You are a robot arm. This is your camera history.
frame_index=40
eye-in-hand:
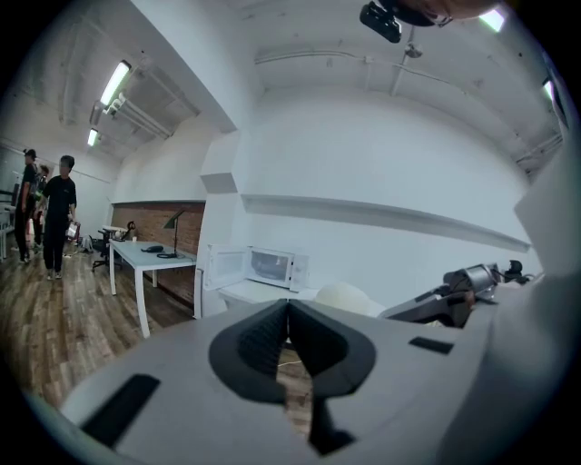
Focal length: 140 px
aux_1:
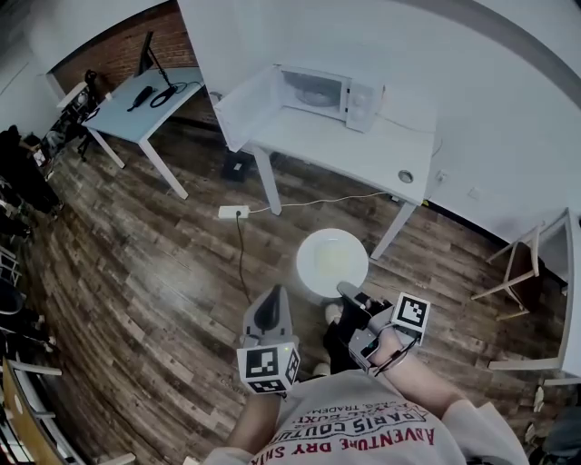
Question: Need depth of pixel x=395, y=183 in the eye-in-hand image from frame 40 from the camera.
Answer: 96 centimeters.

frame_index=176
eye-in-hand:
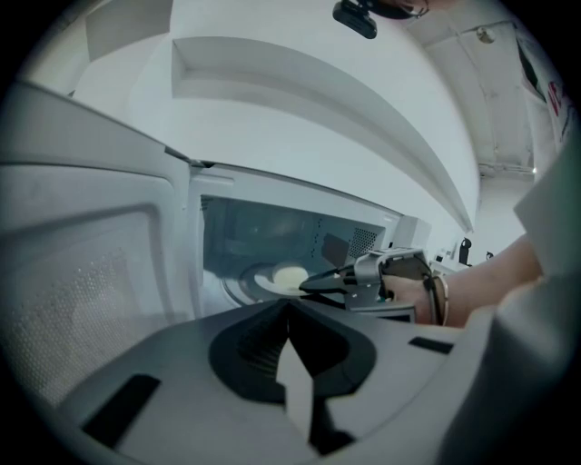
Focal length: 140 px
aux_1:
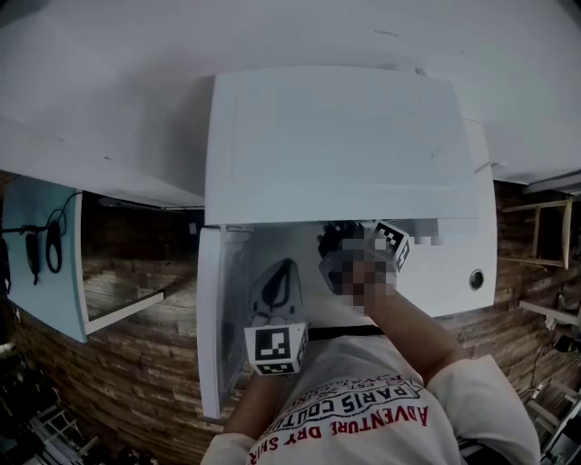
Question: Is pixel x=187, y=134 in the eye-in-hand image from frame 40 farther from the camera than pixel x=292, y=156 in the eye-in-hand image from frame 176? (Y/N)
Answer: Y.

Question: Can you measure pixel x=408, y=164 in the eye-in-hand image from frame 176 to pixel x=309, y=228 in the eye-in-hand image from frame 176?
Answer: 82 centimeters.

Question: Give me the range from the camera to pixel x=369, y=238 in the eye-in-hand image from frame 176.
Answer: 25 centimeters.

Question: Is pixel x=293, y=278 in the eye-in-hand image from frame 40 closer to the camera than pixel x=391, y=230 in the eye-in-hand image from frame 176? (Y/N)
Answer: N.

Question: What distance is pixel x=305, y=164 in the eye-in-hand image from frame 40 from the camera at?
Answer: 114 centimeters.

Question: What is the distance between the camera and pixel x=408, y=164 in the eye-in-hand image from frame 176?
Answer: 65 centimeters.

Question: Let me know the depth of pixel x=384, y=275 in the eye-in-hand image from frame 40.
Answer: 106 centimeters.

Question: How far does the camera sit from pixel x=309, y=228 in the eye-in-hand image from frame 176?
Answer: 45 centimeters.

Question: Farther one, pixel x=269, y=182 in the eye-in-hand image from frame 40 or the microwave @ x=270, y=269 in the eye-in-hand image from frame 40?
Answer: Pixel x=269, y=182 in the eye-in-hand image from frame 40.

